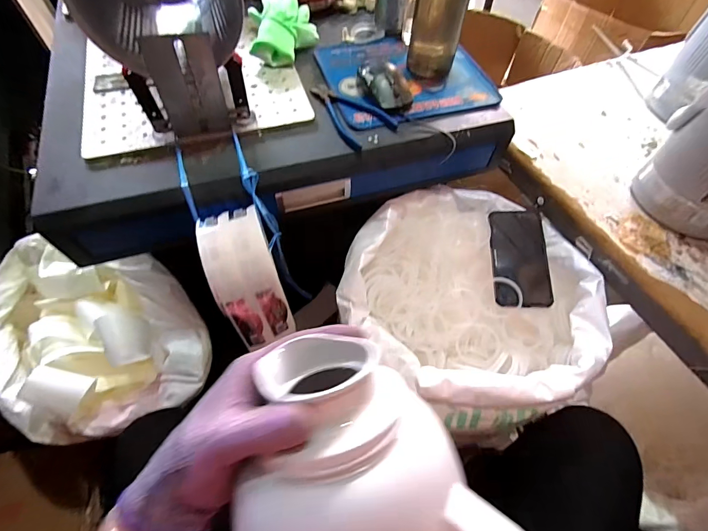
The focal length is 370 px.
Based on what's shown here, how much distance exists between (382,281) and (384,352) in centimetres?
11.9

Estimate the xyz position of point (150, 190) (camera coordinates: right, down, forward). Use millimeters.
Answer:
(-251, -94, 460)

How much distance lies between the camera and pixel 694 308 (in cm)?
45.8

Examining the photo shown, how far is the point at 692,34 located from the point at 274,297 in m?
0.83

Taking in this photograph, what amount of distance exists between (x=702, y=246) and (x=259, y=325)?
0.64 metres

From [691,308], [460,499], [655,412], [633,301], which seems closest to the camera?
[460,499]

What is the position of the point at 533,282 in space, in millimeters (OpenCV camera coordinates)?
(273, 25, 547)

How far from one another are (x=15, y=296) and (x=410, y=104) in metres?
0.74

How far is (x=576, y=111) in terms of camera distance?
681 millimetres

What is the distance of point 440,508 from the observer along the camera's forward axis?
0.21 meters

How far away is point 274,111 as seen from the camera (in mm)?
519

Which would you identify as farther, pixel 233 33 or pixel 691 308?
pixel 691 308

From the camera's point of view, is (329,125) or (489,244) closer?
(329,125)

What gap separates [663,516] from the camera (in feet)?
1.88

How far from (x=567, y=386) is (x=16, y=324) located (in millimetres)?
875

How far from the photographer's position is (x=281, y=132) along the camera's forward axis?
1.680ft

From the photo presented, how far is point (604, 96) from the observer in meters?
0.71

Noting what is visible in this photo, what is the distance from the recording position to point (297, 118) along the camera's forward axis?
1.694 ft

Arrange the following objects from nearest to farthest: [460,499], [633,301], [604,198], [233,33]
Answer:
1. [460,499]
2. [233,33]
3. [633,301]
4. [604,198]

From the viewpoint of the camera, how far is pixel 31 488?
729mm

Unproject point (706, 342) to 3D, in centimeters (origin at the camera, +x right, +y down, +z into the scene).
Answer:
(44.1, 9.7, 44.5)

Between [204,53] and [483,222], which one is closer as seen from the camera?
[204,53]

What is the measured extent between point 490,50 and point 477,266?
1.08m
